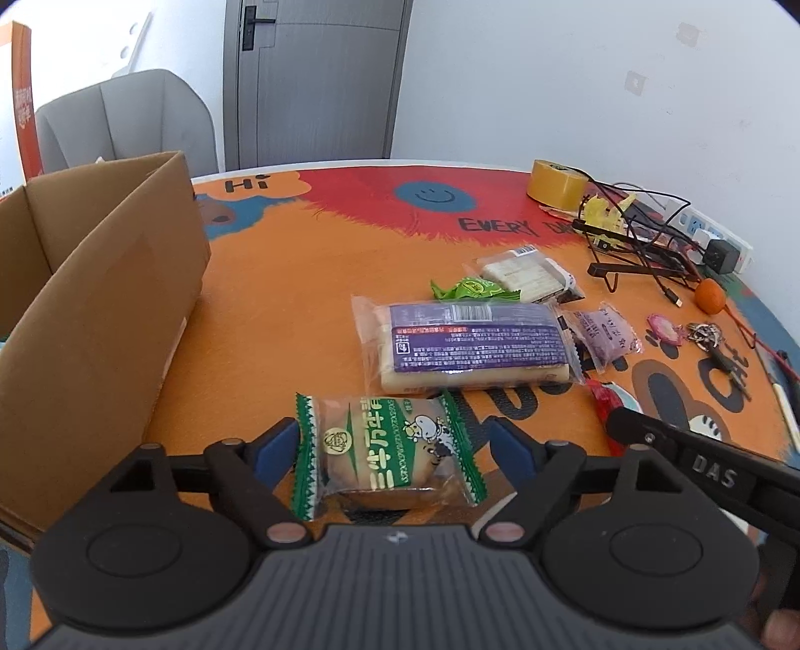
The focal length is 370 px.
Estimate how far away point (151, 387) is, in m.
0.142
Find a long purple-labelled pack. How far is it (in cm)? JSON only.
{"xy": [475, 345], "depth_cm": 18.9}
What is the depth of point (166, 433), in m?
0.157
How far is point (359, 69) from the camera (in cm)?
147.4
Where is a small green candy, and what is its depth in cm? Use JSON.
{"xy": [470, 289], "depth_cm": 22.0}
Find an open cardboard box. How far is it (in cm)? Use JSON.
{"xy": [95, 320], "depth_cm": 10.1}
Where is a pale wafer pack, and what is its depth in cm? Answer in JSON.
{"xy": [528, 273], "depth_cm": 25.4}
